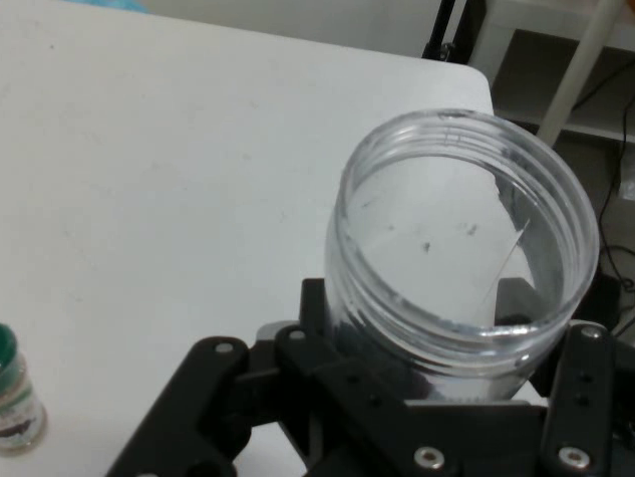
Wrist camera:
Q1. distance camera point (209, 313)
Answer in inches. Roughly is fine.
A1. 19 inches.

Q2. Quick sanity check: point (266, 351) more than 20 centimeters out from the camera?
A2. No.

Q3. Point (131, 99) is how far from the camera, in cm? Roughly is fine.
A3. 63 centimeters.

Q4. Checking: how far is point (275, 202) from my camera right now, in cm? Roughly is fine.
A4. 56 centimeters.

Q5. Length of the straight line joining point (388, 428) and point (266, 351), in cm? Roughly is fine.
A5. 5 centimeters.

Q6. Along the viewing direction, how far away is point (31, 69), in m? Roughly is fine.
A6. 0.64 meters.

